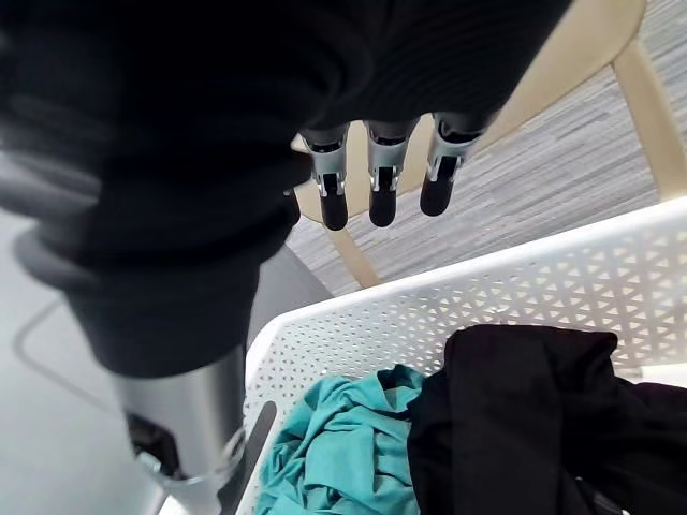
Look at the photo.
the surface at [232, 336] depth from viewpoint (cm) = 7.0
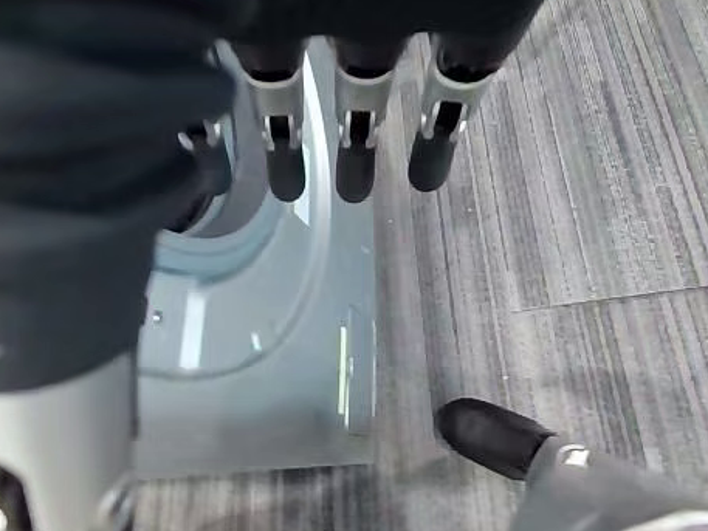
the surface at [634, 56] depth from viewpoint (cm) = 64.3
